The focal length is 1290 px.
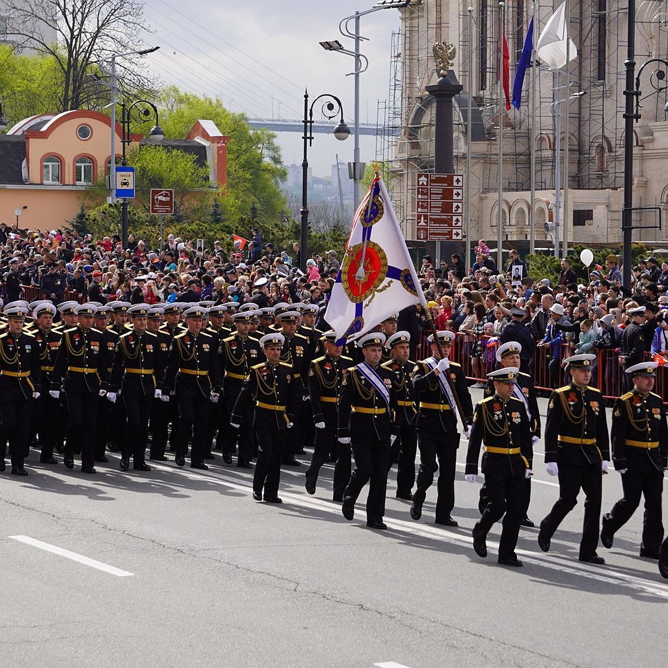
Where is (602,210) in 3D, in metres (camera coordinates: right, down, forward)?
(11.36, -5.23, 54.62)

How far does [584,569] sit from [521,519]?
2.54ft

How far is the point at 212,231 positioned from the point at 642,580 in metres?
34.8

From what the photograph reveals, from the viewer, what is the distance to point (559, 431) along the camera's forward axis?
35.4ft

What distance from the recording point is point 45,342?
16.1 m

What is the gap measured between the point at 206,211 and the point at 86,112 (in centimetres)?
837

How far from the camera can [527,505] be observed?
37.1 ft

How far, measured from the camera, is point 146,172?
6681 cm

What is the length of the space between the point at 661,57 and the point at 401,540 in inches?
1840

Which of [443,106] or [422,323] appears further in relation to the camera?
[443,106]

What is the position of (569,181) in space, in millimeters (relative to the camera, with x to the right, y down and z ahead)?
(11047, -7177, 60531)

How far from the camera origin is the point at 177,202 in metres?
67.8

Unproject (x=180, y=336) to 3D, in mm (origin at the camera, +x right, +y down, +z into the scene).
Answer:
(-1857, 30, 15547)

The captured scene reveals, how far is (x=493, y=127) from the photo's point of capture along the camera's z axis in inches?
2421

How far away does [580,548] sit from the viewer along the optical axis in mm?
10758

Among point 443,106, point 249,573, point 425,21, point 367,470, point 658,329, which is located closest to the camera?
point 249,573

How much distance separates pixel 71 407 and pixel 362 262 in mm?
4477

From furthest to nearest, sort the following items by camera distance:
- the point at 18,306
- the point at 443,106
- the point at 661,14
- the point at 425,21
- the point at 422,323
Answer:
the point at 425,21
the point at 661,14
the point at 443,106
the point at 422,323
the point at 18,306

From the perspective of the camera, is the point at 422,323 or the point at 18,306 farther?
the point at 422,323

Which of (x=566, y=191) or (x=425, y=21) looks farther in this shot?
(x=425, y=21)

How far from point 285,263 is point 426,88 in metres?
7.08

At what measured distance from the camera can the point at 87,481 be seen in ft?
46.8

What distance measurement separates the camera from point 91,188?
2699 inches
